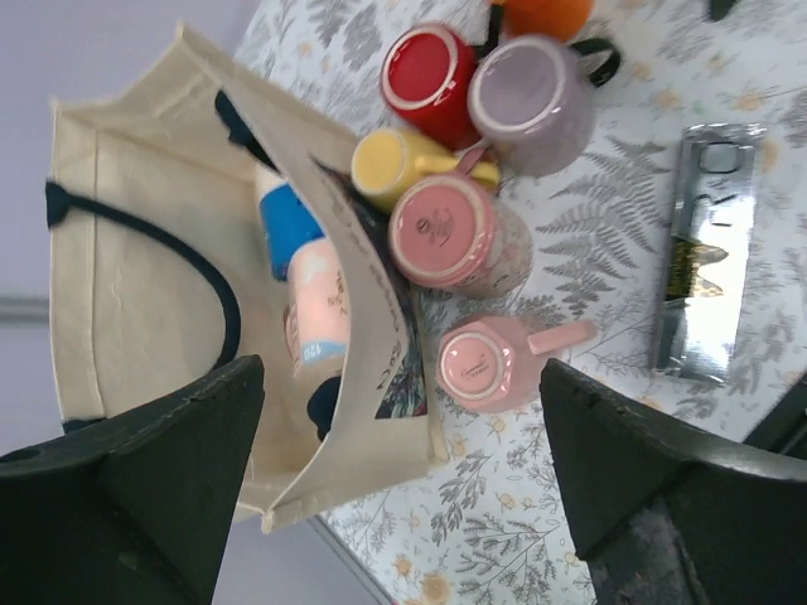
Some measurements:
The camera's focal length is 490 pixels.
Ignoring sideways offset, the pink mug @ (492,362) is ahead of the fingertips along the tool axis by 11.1 centimetres.
Projected onto the approach axis, the distance from the fingertips to the yellow mug @ (394,158) comes to 26.9 centimetres.
The lateral shift required before the jaws line up with the yellow mug @ (394,158) is 0.9 centimetres to the left.
The orange-lined mug @ (559,19) lies ahead of the gripper tips, along the gripper axis, by 37.1 centimetres.
Distance from the fingertips to the red mug @ (430,63): 34.0 centimetres.
To grasp the orange-lined mug @ (559,19), the jaws have to slide right.
